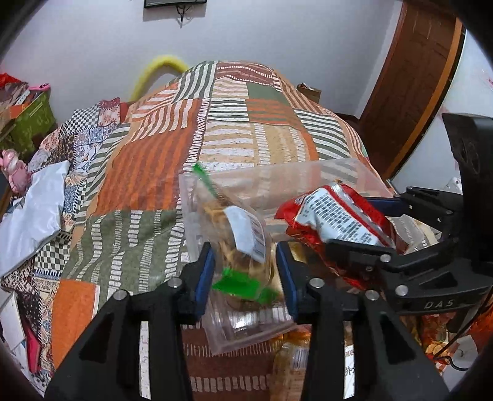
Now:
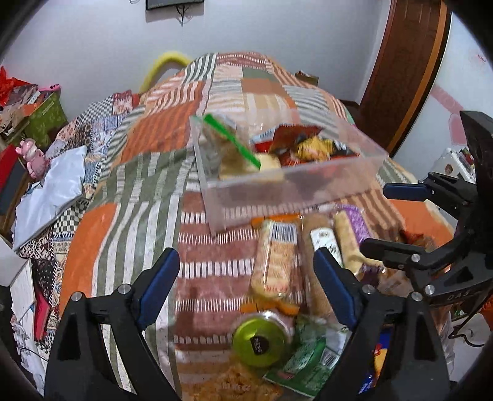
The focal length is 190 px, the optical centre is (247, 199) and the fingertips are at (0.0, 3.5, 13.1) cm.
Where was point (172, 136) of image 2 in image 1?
[156, 189]
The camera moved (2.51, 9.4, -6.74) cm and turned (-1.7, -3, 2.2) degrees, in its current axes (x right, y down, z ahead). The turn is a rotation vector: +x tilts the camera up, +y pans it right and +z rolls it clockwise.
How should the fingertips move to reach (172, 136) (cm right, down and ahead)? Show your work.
In image 1: (156, 189)
Lens distortion: too large to triangulate
Depth ≈ 30.4 cm
Right of the camera ≈ -13.3 cm
Down from the camera ≈ -11.0 cm
From the fingertips = (right, down, depth) − fingertips = (-13.3, -11.0, 30.4) − (0.0, 3.5, 13.1) = (-13.3, -14.5, 17.3) cm
Would the fingertips close on that exact spot? no
